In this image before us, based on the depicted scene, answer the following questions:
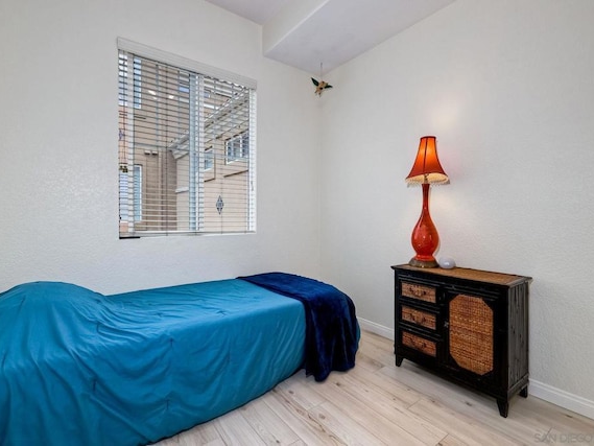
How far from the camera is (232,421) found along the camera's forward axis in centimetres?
161

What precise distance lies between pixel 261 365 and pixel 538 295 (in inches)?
70.6

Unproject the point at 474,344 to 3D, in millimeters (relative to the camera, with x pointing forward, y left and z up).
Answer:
(1797, -1074, -734)

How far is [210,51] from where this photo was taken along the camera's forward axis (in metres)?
2.55

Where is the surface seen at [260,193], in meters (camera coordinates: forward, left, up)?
(2.90, 0.37, 0.29)

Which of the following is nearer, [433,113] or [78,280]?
[78,280]

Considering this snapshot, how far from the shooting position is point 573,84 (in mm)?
1740

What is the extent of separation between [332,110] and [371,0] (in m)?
1.15

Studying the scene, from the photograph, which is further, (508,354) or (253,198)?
(253,198)

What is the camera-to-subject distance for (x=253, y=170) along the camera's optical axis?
2.88 meters

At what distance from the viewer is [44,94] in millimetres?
1843

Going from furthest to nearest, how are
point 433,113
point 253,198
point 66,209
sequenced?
point 253,198, point 433,113, point 66,209

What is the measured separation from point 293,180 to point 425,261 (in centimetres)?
159

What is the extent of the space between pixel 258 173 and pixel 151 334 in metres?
1.80

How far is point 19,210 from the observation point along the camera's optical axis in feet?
5.84

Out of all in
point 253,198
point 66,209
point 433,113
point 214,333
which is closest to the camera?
point 214,333

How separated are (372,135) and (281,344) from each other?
206 centimetres

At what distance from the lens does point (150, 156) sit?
7.68ft

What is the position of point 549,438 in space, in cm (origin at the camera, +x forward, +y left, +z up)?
(152, -128, -109)

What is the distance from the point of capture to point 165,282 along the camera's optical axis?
2336mm

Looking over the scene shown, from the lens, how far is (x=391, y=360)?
7.59ft

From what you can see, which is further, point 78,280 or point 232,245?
point 232,245

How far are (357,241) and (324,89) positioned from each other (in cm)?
170
